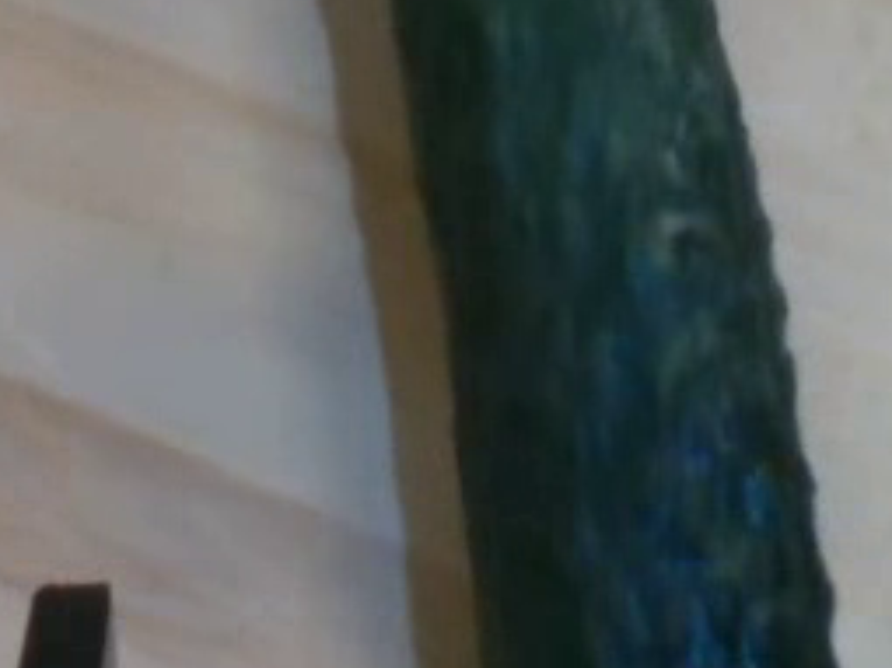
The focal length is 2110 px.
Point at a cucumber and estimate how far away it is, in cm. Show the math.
Position in the image: (617, 382)
Opposite edges: (445, 326), (774, 281)
Size in pixels = sqrt((774 - 445)**2 + (326 - 281)**2) = 332 px
True size ~ 3.7 cm
Distance from the camera = focal length * true size / size in pixels = 2110 * 3.7 / 332 = 23.5 cm
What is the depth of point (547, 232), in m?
0.234
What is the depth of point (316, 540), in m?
0.255
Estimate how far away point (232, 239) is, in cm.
26.9
